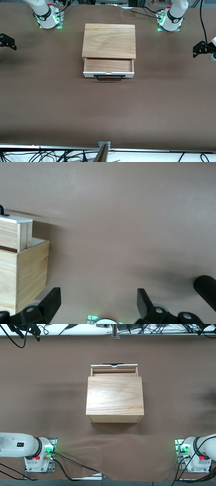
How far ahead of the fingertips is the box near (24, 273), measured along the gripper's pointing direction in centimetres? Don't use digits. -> thirty centimetres
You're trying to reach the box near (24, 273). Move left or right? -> left
